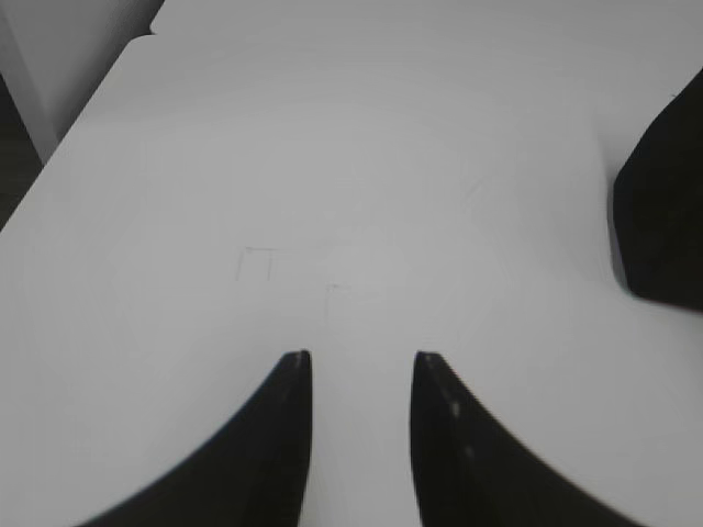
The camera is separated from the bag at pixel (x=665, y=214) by 31.4 centimetres.
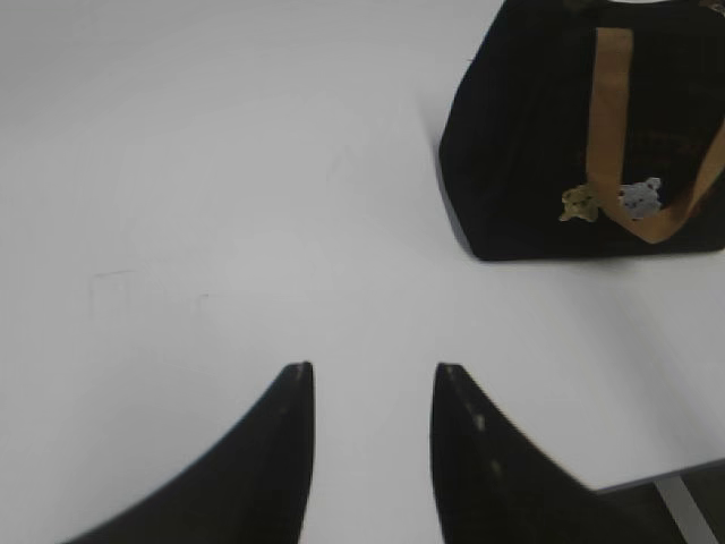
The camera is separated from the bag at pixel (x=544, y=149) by 31.6 centimetres.
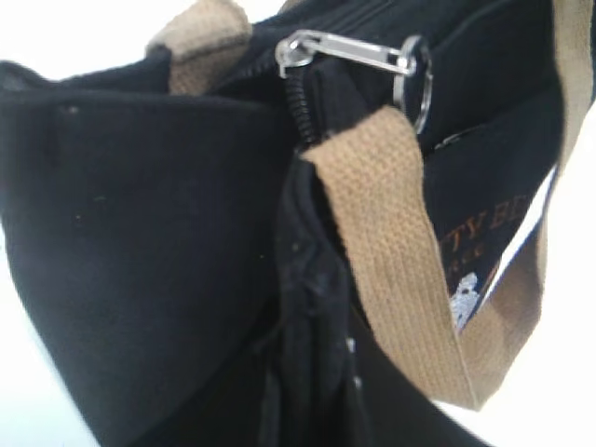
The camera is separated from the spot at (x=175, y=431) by 6.3 centimetres.
